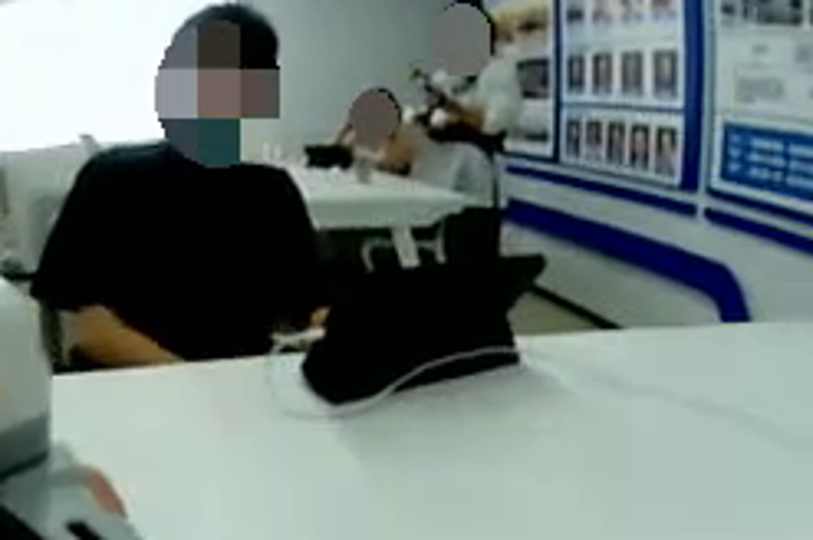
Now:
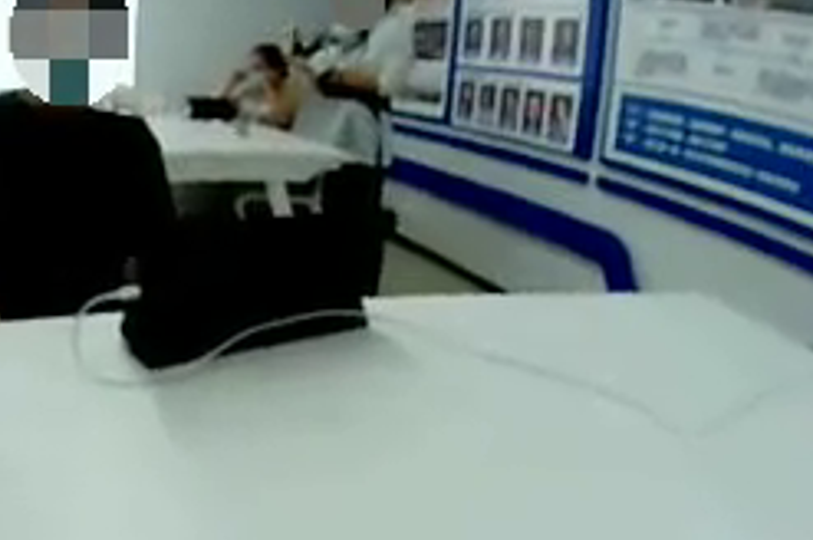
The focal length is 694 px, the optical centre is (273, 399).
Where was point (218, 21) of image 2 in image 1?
[322, 68]
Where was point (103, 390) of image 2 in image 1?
[297, 423]
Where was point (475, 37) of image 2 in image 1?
[577, 74]
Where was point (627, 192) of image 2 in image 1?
[734, 222]
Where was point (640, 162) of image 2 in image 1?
[745, 191]
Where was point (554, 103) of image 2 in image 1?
[659, 136]
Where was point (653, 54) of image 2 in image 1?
[749, 81]
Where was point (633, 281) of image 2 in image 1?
[745, 311]
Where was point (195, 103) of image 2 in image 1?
[311, 151]
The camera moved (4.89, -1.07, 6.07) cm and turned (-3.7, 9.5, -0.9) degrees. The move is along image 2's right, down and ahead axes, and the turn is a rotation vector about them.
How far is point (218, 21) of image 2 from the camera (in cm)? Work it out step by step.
Match in image 1: (322, 68)
Lens distortion: too large to triangulate
Depth by eye: about 402.0 cm
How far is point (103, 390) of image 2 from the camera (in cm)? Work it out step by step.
Match in image 1: (297, 423)
Lens distortion: small
Without the rotation = (297, 423) rotated by (3.7, -9.5, 0.9) degrees = (181, 378)
Parallax in x = 181 - 103 = 78 px
Pixels from centre = 181 - 273 = -92 px
Depth = (focal length * move right - pixels from centre * move ahead) / parallax = (694 * 4.89 - (-92) * 6.07) / 78 = (3393.66 - (-558.44)) / 78 = 3952.1 / 78 = 50.7 cm
